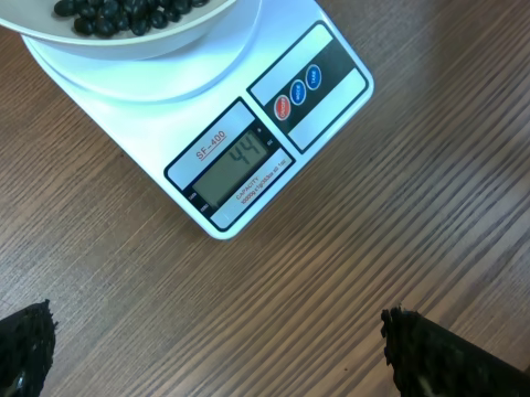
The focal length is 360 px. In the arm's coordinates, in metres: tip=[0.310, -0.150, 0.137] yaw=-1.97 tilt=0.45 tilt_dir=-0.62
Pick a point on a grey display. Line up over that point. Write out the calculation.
Grey display: at (244, 164)
Spot straight below the gripper: (203, 244)
Offset right in the image: about 0.024 m
Offset up in the image: about 0.053 m
Image right, in the arm's axes = (cos(yaw), sin(yaw)) = (cos(-1.97), sin(-1.97)) = (-0.389, -0.921)
Image up, in the arm's axes = (-sin(yaw), cos(yaw)) = (0.921, -0.389)
Move = offset right * image right + offset up * image up = 0.024 * (-0.389, -0.921) + 0.053 * (0.921, -0.389) = (0.039, -0.043) m
New position = tip + move = (0.310, -0.150) + (0.039, -0.043) = (0.349, -0.193) m
Distance to move = sqrt(0.039^2 + (-0.043)^2) = 0.058 m
Lined up before moving (within 0.02 m)? 0.058 >= 0.02, so no
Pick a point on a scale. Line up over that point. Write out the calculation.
Scale: at (145, 127)
Spot straight below the gripper: (203, 244)
Offset right in the image: about -0.036 m
Offset up in the image: about 0.074 m
Image right, in the arm's axes = (cos(yaw), sin(yaw)) = (cos(-1.97), sin(-1.97)) = (-0.389, -0.921)
Image up, in the arm's axes = (-sin(yaw), cos(yaw)) = (0.921, -0.389)
Move = offset right * image right + offset up * image up = -0.036 * (-0.389, -0.921) + 0.074 * (0.921, -0.389) = (0.082, 0.004) m
New position = tip + move = (0.310, -0.150) + (0.082, 0.004) = (0.392, -0.146) m
Distance to move = sqrt(0.082^2 + 0.004^2) = 0.082 m
Lined up before moving (within 0.02 m)? 0.082 >= 0.02, so no
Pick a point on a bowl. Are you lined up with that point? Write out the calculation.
Bowl: at (151, 39)
Spot straight below the gripper: (203, 244)
Offset right in the image: about -0.025 m
Offset up in the image: about 0.093 m
Image right, in the arm's axes = (cos(yaw), sin(yaw)) = (cos(-1.97), sin(-1.97)) = (-0.389, -0.921)
Image up, in the arm's axes = (-sin(yaw), cos(yaw)) = (0.921, -0.389)
Move = offset right * image right + offset up * image up = -0.025 * (-0.389, -0.921) + 0.093 * (0.921, -0.389) = (0.095, -0.013) m
New position = tip + move = (0.310, -0.150) + (0.095, -0.013) = (0.405, -0.163) m
Distance to move = sqrt(0.095^2 + (-0.013)^2) = 0.096 m
Lined up (within 0.02 m)? 0.096 >= 0.02, so no
